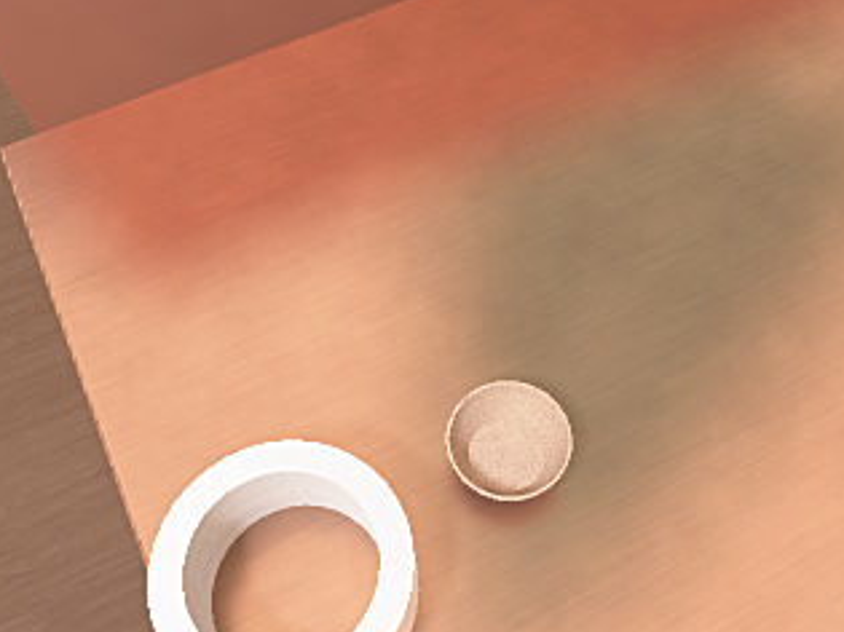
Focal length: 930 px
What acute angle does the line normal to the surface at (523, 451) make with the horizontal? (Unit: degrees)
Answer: 90
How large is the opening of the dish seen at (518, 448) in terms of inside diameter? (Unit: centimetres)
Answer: 5.3
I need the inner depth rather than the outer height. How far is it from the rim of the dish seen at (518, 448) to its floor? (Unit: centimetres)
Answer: 2.0
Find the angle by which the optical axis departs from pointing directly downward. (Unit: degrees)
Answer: 28
